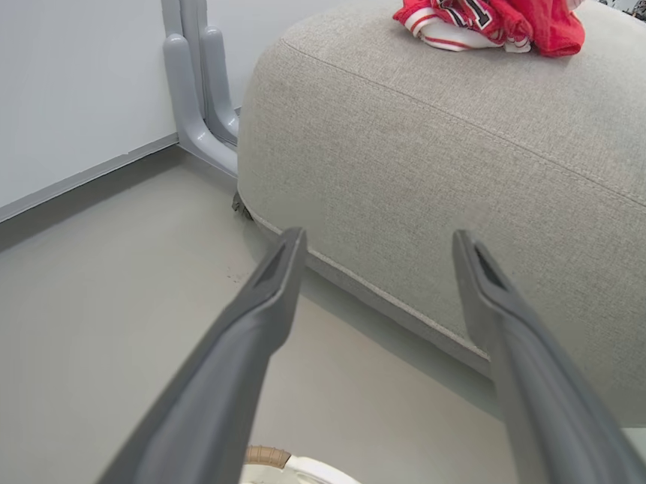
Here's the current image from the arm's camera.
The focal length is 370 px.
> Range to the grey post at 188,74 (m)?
0.583 meters
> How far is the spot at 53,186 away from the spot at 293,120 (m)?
0.377 meters
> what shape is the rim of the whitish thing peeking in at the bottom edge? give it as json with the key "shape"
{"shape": "curved"}
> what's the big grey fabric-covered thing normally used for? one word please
sitting
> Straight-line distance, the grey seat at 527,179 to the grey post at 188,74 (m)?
0.531 meters
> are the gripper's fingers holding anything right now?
no, they're empty
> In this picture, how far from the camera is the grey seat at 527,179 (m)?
0.270 meters
